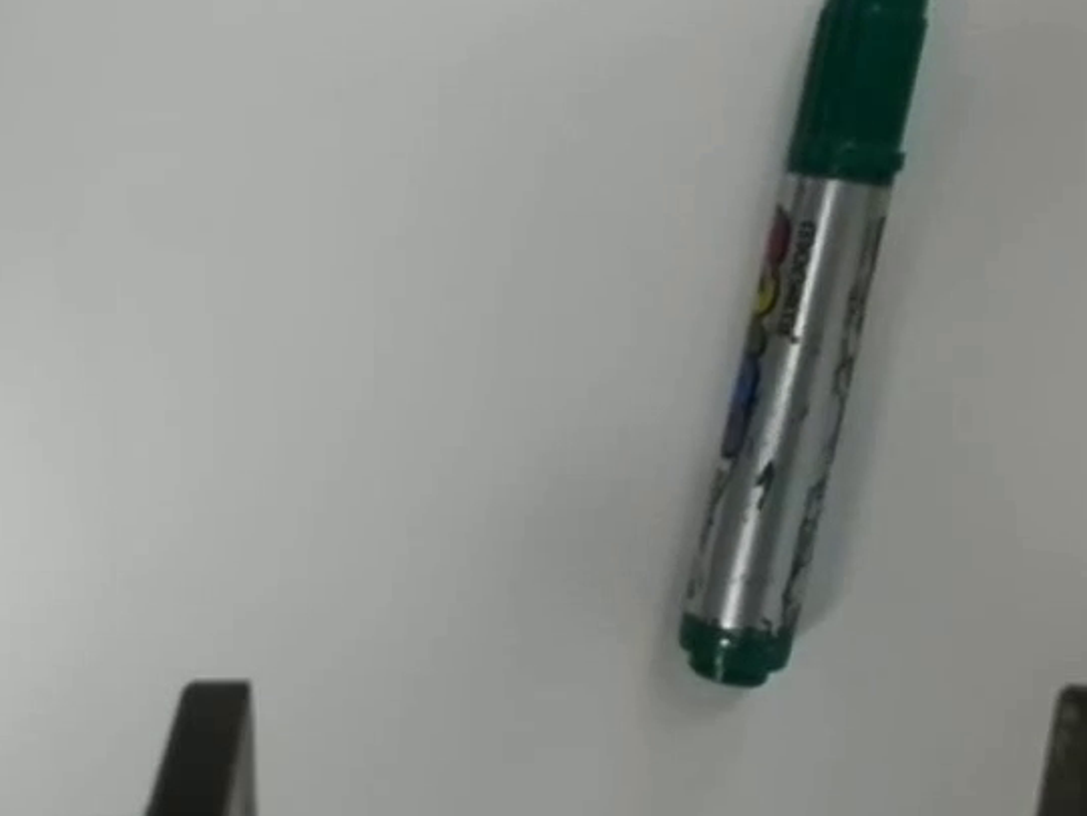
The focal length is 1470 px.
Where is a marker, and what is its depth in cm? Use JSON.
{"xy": [842, 159], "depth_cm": 23.0}
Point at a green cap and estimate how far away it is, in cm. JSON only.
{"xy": [860, 79], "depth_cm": 22.7}
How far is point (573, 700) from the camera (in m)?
0.283
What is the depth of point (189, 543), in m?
0.284
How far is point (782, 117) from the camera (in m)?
0.245
